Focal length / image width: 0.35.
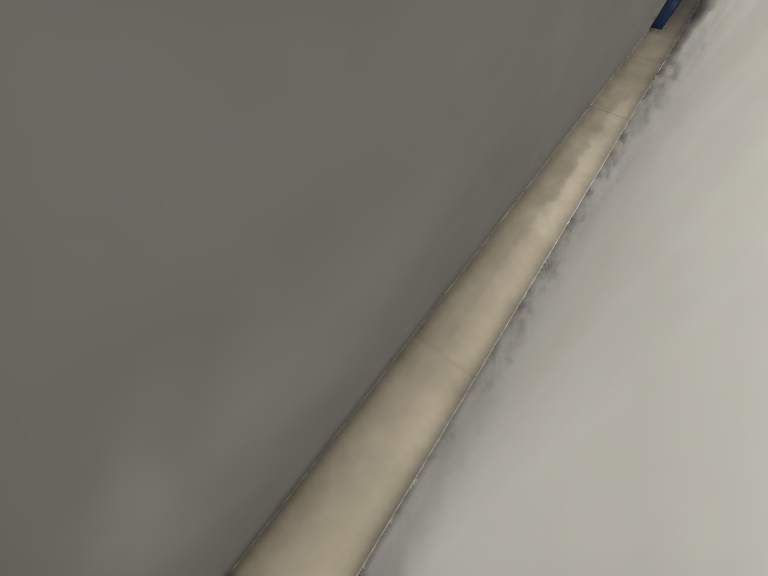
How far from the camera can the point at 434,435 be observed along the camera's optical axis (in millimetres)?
525

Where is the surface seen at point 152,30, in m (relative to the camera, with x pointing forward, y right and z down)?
(0.065, -0.051, -0.057)

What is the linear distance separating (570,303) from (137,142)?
1.003 feet

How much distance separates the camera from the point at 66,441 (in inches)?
4.00

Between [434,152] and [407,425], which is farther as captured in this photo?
[407,425]

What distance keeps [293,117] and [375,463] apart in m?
0.535

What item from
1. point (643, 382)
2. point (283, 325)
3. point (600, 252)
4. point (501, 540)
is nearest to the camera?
point (643, 382)

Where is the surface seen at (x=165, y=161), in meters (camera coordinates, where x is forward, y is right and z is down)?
(0.080, -0.060, -0.035)

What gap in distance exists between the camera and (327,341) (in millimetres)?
249

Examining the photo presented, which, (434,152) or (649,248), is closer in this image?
(649,248)

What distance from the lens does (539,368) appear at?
0.764 ft

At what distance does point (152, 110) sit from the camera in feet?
0.237

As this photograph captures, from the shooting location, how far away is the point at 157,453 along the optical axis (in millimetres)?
145

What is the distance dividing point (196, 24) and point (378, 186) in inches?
4.59

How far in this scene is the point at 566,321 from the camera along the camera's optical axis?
0.244 meters

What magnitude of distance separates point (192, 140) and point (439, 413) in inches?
22.00

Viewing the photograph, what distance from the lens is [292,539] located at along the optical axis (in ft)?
1.464

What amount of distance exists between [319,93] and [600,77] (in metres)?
1.187

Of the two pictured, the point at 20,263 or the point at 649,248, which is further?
the point at 649,248

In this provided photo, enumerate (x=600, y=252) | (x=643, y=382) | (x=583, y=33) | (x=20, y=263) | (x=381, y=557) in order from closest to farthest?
(x=20, y=263), (x=643, y=382), (x=600, y=252), (x=381, y=557), (x=583, y=33)

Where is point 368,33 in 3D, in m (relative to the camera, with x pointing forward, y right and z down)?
(0.112, -0.006, -0.097)

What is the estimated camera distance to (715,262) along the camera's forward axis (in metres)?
0.111

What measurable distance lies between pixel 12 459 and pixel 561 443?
199 millimetres
